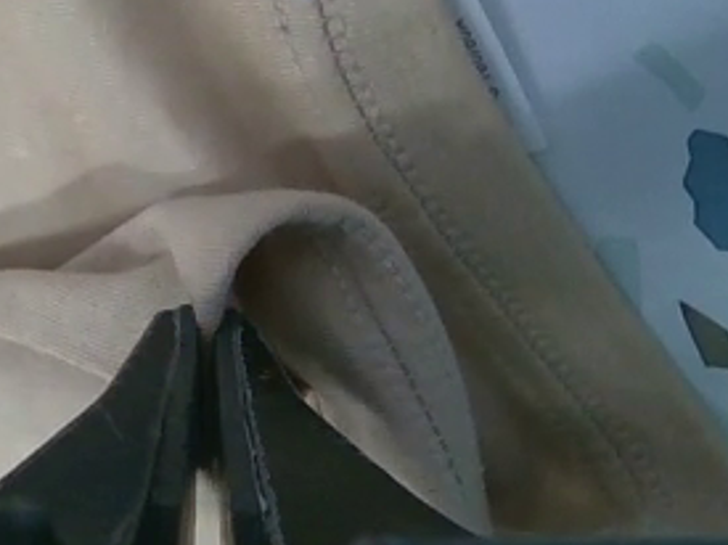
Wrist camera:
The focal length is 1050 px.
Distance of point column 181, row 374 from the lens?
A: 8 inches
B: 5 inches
B
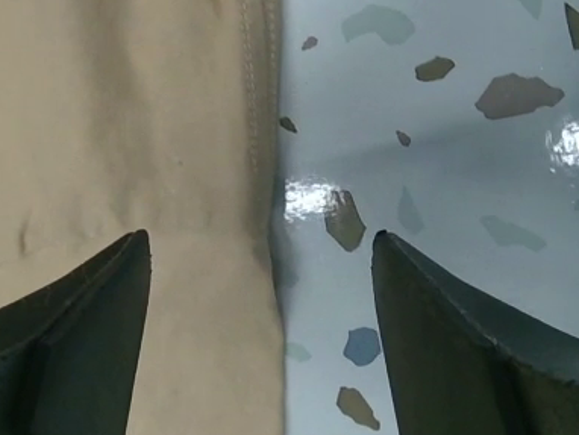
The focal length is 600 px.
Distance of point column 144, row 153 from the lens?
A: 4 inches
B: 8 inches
B
